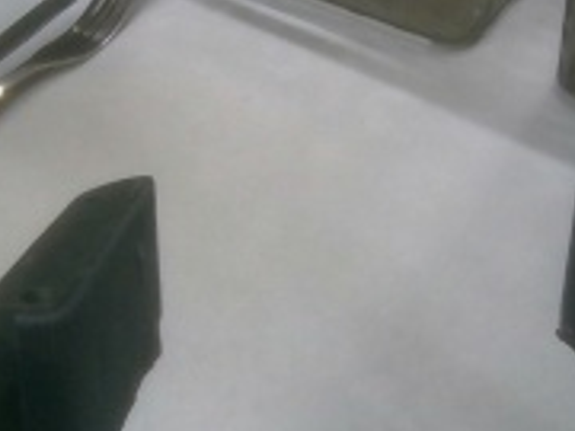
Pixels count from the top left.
Would you say point 52,100 lies more than 0.5 metres from where the camera is? Reply YES or NO. NO.
Can you tell how far point 541,221 is from the camera, in metres? Reply in plain English. The camera is separated from point 541,221 by 0.192 metres.
Distance of point 244,4 relative to point 52,100, in metres? Reply in plain English. Between point 52,100 and point 244,4, the distance is 0.084 metres.
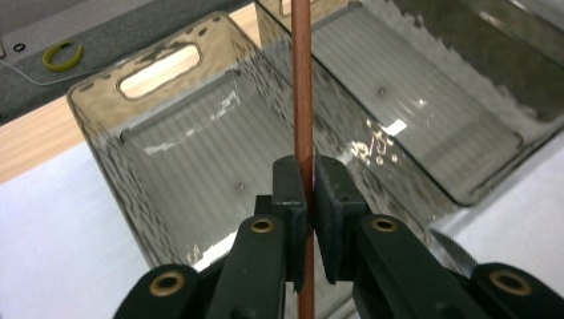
Would you say point 357,13 lies more than 0.2 metres from where the camera is? Reply YES or NO. YES.
Can you tell how far point 15,297 is from the camera, in metres? Reply in plain English. The camera is separated from point 15,297 by 0.244 metres.
Distance of point 101,103 relative to point 141,162, in metres? Reply in plain English. Between point 141,162 and point 101,103, the distance is 0.066 metres.
